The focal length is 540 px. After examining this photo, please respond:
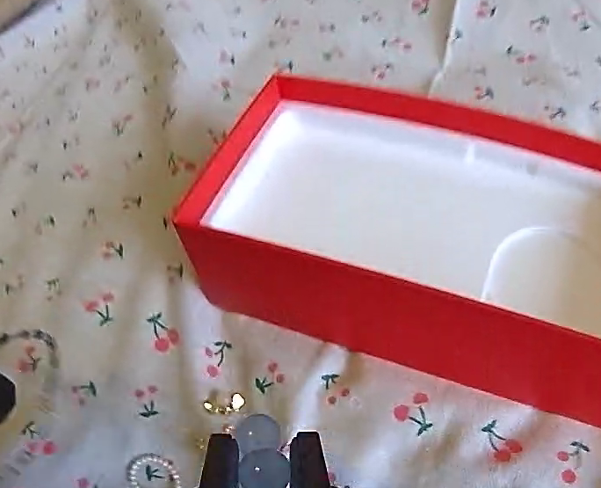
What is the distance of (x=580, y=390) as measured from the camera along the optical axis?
0.165 metres

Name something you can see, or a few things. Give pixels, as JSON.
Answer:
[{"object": "pale blue bead bracelet", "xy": [264, 477]}]

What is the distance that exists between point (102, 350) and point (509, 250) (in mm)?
175

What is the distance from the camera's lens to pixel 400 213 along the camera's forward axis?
0.682ft

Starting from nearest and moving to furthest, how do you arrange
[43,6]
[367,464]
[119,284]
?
[367,464] → [119,284] → [43,6]

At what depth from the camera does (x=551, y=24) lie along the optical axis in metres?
0.300

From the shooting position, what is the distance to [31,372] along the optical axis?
222mm

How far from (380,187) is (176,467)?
138 millimetres

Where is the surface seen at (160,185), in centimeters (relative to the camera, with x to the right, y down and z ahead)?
(-7.1, -3.0, 26.9)

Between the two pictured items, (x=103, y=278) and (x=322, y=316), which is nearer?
(x=322, y=316)

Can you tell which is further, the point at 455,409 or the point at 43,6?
the point at 43,6

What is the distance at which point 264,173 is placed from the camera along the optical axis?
0.743ft

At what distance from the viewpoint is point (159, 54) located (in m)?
0.333

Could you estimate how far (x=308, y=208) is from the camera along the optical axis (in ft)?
0.700

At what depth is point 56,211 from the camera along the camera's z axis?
0.928ft

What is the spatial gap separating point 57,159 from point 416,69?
0.221m

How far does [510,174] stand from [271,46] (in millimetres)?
185

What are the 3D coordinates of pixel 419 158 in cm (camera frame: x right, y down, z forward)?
(5.0, -3.6, 22.2)
